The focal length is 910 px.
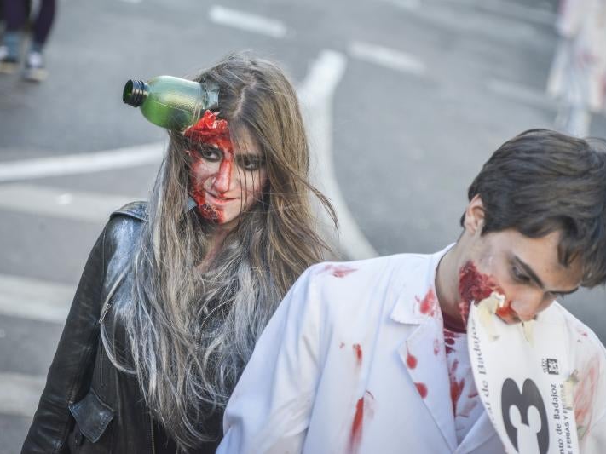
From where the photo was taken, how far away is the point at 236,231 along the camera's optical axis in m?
3.07

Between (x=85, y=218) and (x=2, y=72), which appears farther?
(x=2, y=72)

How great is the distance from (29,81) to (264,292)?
689cm

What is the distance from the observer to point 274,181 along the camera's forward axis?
301cm

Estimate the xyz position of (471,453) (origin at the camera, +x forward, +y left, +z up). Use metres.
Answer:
(2.22, -0.41, -0.55)

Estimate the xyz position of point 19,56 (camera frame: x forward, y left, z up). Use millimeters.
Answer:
(9362, 2910, 1748)

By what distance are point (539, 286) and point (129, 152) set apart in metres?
6.50

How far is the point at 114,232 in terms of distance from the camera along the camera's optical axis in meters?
2.92

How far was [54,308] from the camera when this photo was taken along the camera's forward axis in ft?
18.9

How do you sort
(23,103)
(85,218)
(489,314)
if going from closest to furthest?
(489,314) < (85,218) < (23,103)

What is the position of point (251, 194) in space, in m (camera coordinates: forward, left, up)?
(3.00, 0.17, 0.11)

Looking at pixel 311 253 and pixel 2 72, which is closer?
pixel 311 253

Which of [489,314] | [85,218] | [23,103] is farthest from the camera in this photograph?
[23,103]

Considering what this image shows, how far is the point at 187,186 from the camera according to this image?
119 inches

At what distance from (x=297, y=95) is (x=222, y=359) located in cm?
98

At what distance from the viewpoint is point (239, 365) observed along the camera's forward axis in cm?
284

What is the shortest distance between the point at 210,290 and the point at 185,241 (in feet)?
0.62

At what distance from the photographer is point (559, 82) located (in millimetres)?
13139

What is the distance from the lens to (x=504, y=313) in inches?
89.9

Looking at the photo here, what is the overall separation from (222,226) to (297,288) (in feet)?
2.41

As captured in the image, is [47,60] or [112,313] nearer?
[112,313]

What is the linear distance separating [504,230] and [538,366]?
1.17 ft

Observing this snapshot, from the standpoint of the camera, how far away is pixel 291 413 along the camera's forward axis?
2286 millimetres
